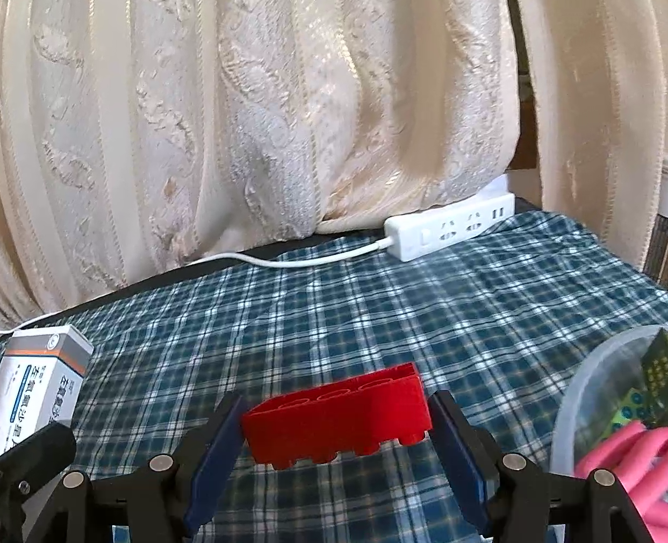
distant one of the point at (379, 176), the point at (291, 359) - The point at (379, 176).
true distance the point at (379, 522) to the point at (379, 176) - 37.5 centimetres.
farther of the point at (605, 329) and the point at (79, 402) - The point at (79, 402).
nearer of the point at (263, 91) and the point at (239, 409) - The point at (239, 409).
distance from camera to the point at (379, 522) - 12.8 centimetres.
